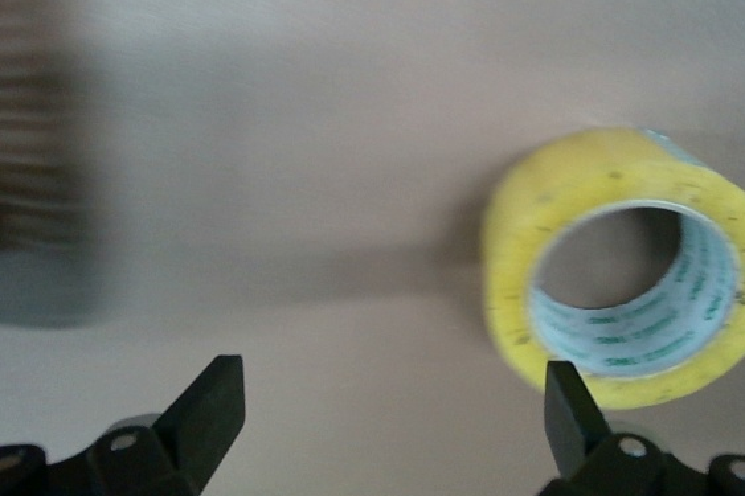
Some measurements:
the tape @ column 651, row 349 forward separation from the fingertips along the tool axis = 55 mm
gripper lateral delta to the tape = right 107 mm
